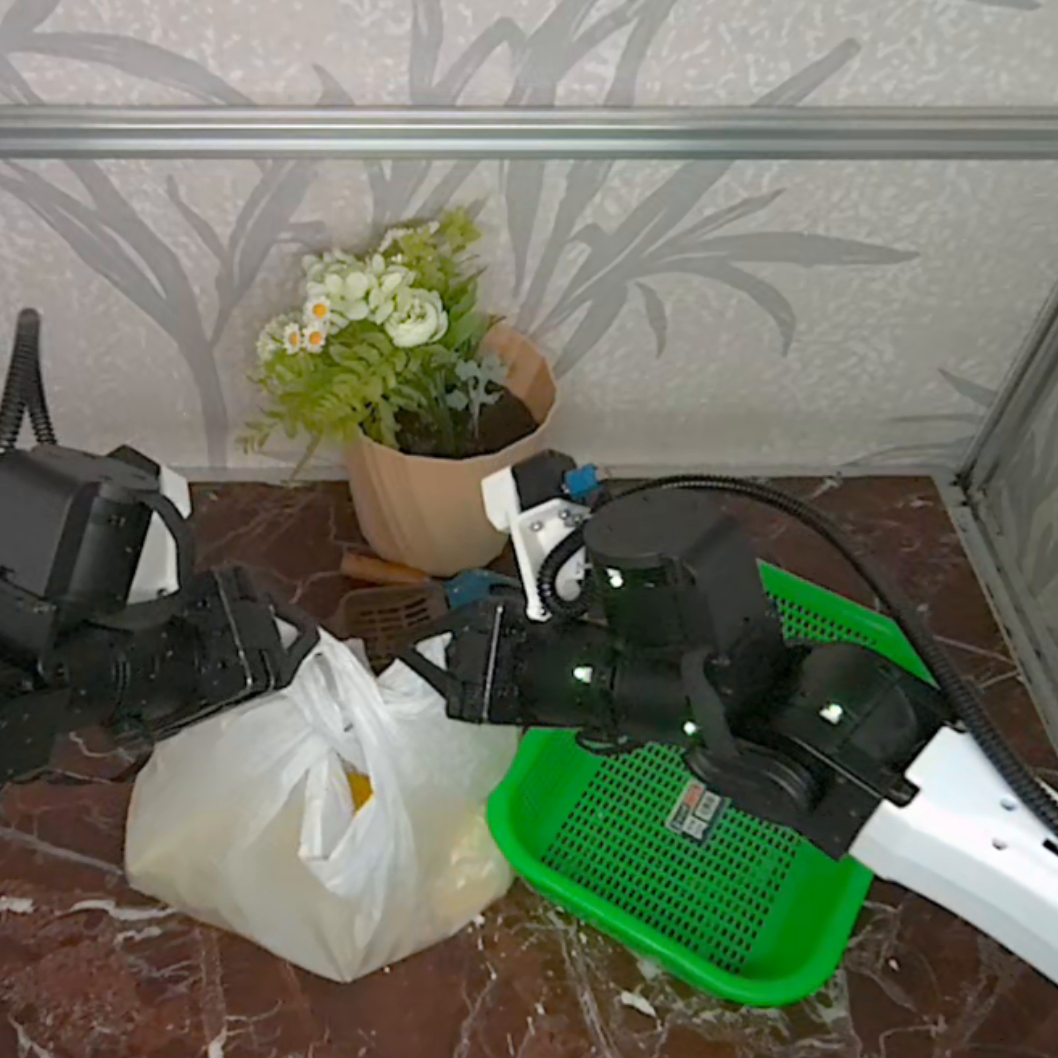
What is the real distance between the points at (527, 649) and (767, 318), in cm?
67.0
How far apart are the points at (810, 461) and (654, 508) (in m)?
0.814
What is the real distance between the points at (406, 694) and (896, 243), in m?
0.703
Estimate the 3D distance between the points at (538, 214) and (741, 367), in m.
0.284
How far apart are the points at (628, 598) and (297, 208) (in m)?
0.637
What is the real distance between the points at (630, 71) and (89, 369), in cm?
57.0
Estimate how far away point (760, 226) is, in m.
1.061
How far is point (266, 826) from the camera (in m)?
0.791
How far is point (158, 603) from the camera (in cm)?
59.8
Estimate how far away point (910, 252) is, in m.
1.076
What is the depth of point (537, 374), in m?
1.091
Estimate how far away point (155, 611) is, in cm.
57.8
